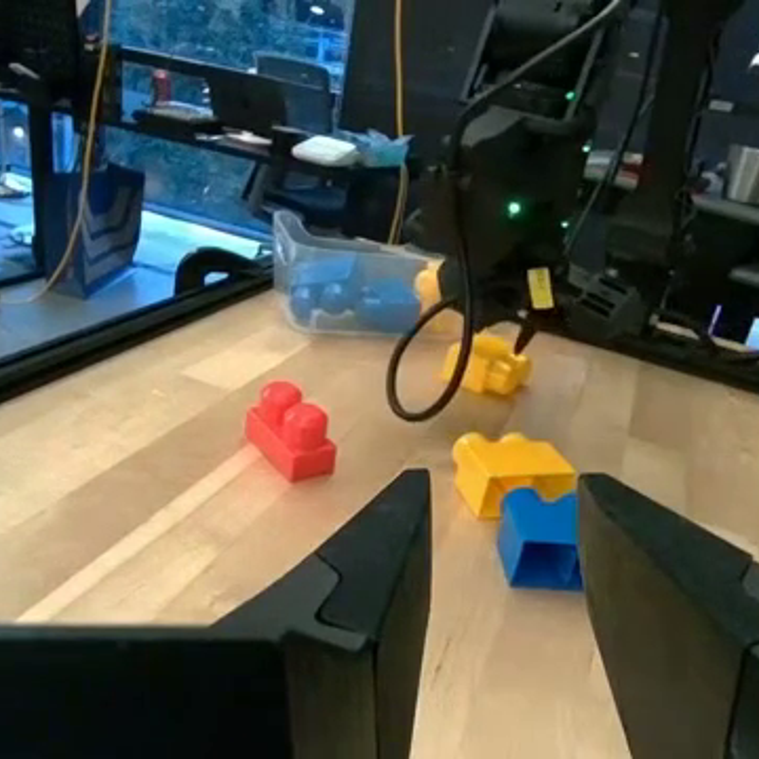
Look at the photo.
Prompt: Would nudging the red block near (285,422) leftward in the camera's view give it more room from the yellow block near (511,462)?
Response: Yes

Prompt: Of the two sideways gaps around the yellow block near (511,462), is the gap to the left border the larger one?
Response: Yes

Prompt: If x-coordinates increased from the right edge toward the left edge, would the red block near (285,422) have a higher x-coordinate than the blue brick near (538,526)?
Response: Yes

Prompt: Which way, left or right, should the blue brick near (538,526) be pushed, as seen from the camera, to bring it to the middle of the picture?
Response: Left

